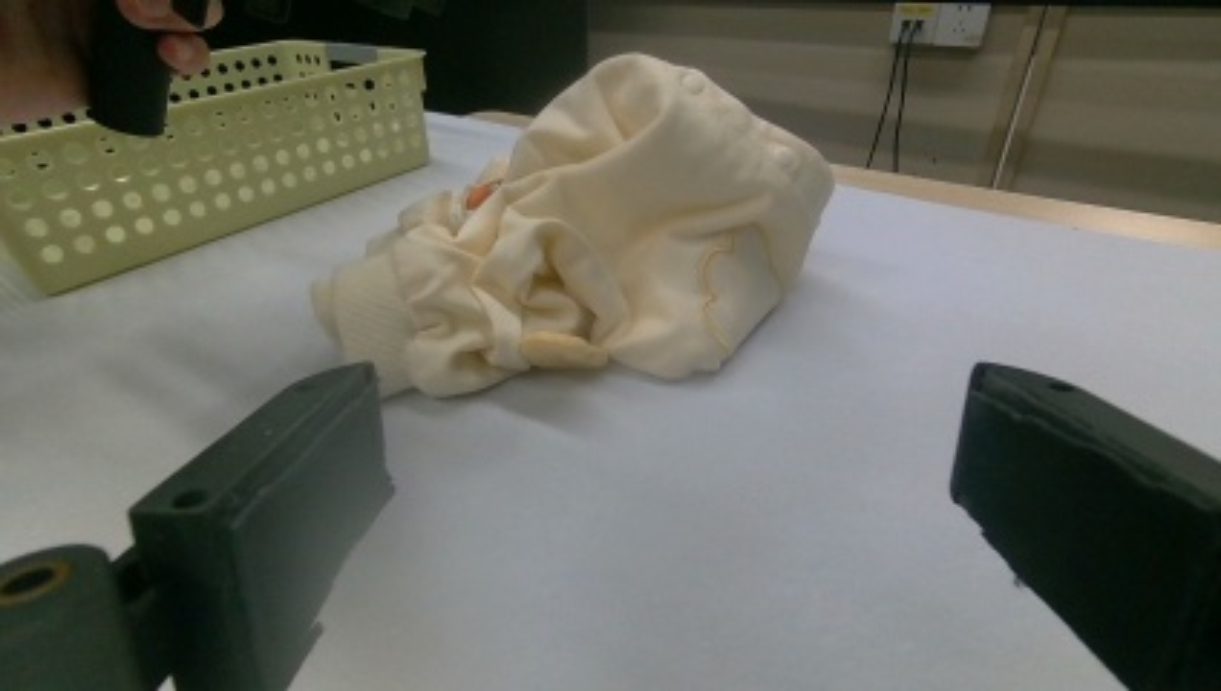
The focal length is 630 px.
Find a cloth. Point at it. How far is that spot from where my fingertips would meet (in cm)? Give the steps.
Where the fingertips would meet: at (659, 381), depth ≈ 11.2 cm
Cloth: at (617, 251), depth ≈ 26.3 cm
Forward = object depth - fingertip depth = 26.3 - 11.2 = 15.1 cm
Right of the fingertips ≈ -0.5 cm
Down from the fingertips ≈ -4.5 cm
Distance = √(forward² + right² + down²) = √(15.1² + (-0.5)² + (-4.5)²) = 15.8 cm
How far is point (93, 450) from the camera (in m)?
0.235
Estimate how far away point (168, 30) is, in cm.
22.9
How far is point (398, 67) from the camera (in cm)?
45.2
